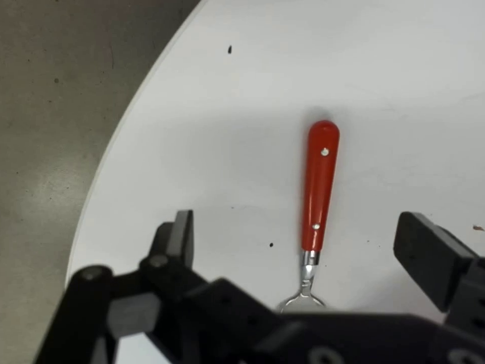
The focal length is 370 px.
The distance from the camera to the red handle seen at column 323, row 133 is 20.9cm.
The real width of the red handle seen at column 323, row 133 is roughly 1.6cm.
